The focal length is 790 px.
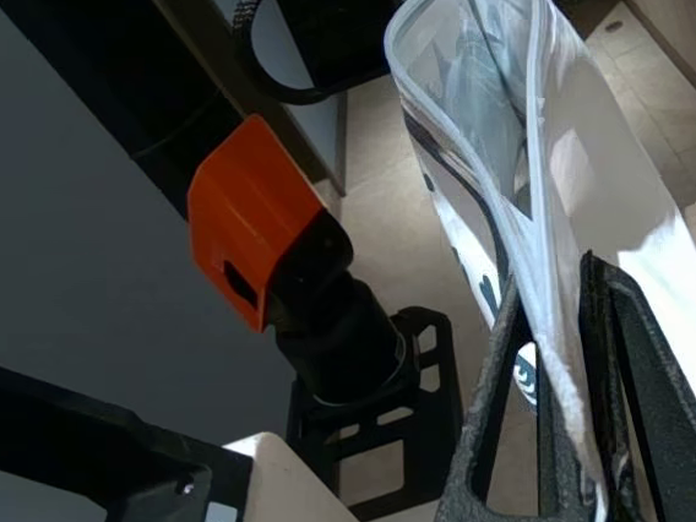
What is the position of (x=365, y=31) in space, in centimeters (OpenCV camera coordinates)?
(0.7, -7.9, 28.2)

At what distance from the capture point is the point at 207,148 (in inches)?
21.45

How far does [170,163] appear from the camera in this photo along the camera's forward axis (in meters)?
0.542

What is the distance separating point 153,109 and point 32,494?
29.1cm

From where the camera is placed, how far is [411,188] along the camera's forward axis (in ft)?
8.043

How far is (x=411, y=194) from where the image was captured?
7.964 feet

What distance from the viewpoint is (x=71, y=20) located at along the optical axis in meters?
0.509

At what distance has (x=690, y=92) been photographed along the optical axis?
2076mm

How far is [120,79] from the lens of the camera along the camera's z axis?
52.5 centimetres

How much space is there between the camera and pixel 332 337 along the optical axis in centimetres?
61.9

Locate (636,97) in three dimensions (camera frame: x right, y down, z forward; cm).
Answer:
(82.9, -47.7, 219.8)

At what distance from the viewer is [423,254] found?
2.144 meters

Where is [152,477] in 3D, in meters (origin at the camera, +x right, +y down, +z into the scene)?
(-0.070, 0.079, 0.303)
